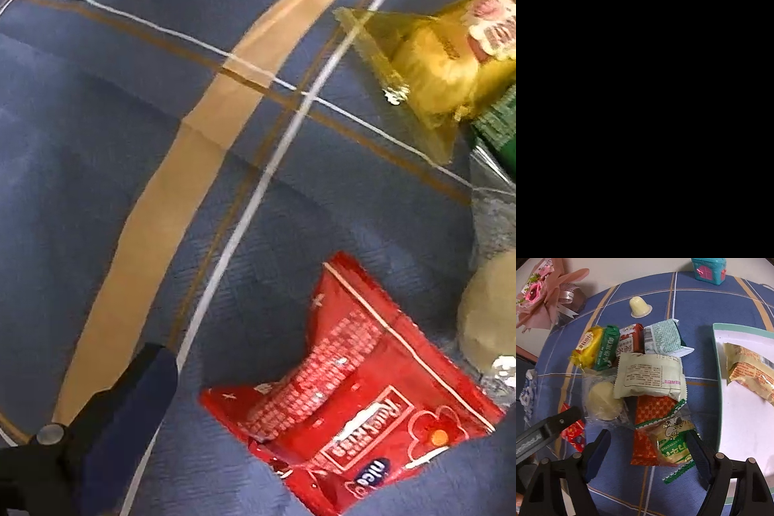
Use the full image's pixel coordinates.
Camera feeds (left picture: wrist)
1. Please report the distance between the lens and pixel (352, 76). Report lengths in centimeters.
17.0 centimeters
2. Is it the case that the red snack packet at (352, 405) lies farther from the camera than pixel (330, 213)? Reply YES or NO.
NO
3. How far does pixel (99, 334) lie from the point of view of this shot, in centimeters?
16.3 centimeters
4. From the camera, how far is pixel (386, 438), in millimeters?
102 millimeters
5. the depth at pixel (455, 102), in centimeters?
13.8 centimeters
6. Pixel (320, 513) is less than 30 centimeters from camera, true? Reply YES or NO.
YES
